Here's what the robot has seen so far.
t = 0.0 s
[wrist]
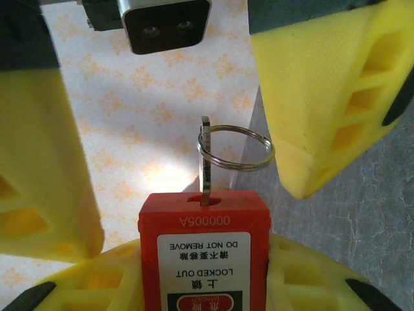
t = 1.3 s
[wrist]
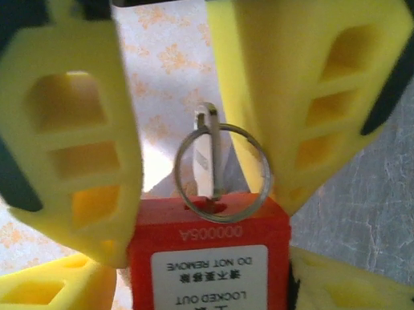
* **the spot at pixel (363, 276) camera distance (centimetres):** 7
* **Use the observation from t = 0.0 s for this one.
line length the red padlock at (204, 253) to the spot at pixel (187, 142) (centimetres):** 58
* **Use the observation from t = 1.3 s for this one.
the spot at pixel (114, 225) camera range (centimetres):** 6
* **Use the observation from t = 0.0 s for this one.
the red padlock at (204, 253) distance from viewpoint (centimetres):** 7
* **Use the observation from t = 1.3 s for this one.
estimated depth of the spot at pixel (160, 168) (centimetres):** 65
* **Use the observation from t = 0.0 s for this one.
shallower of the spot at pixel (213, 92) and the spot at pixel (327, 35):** spot at pixel (327, 35)
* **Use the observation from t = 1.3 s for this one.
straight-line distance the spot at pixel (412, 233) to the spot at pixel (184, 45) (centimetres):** 50
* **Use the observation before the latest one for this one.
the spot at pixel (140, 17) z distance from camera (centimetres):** 11
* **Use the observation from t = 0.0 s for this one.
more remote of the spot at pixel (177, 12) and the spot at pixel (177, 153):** spot at pixel (177, 153)
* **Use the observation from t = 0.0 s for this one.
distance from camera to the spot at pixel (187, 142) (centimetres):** 64
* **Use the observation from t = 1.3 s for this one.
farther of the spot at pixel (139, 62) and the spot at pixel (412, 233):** spot at pixel (139, 62)
